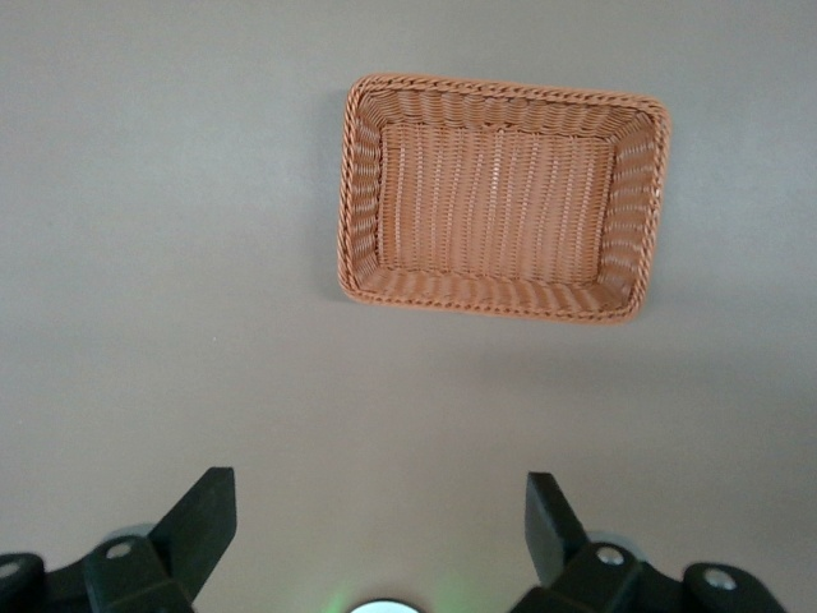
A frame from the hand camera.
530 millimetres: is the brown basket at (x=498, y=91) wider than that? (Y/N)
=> N
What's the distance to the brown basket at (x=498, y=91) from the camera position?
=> 0.52 metres
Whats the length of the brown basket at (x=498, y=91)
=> 0.35 metres
